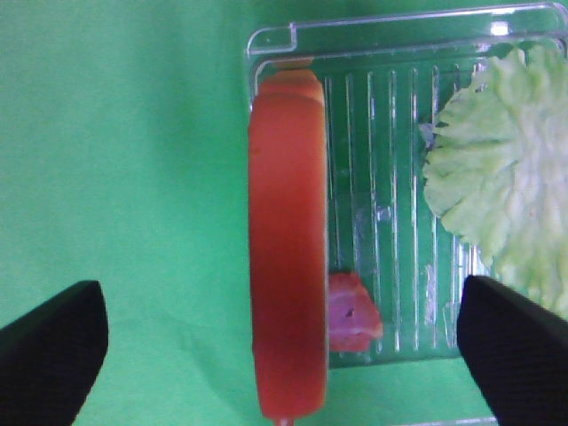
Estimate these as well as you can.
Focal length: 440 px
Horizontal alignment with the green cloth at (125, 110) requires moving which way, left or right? left
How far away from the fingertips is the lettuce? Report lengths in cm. 15.5
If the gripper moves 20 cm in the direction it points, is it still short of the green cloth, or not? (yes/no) No
